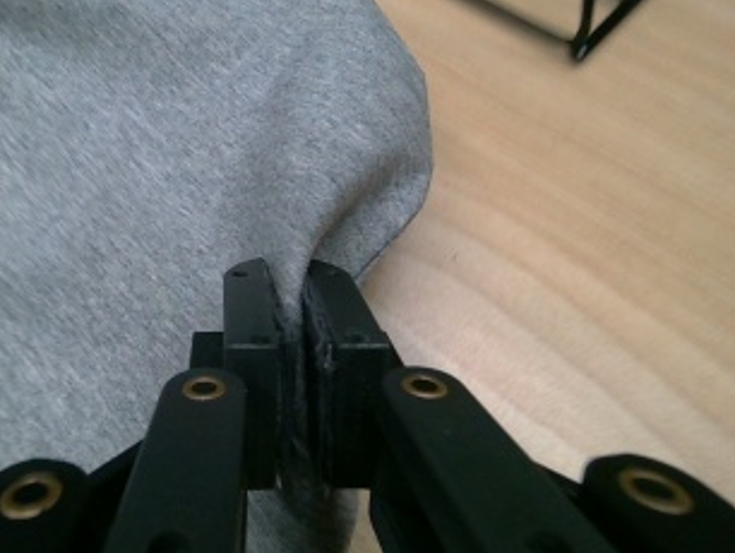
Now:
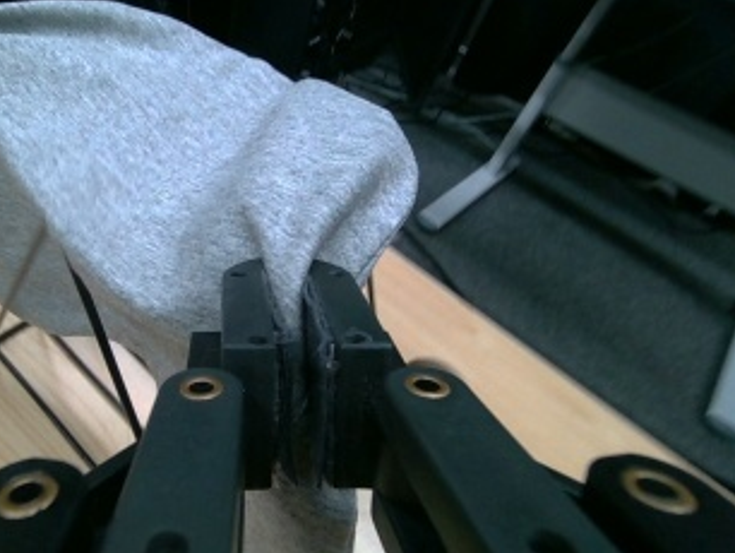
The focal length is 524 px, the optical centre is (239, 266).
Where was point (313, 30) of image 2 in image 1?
out of view
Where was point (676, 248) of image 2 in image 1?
out of view
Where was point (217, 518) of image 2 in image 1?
on the gripper
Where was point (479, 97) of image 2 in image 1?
out of view
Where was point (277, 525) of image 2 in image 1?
moved
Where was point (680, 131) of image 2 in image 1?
out of view
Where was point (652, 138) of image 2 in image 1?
out of view
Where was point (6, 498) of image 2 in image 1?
on the gripper
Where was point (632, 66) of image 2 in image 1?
out of view
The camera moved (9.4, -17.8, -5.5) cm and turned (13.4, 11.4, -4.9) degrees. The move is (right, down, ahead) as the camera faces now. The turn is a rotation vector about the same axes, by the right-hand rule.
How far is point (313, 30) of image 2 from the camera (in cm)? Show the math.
Match in image 1: out of view, so can't triangulate
Depth ≈ 160.5 cm
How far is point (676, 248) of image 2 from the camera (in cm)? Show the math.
Match in image 1: out of view, so can't triangulate
Depth ≈ 151.3 cm
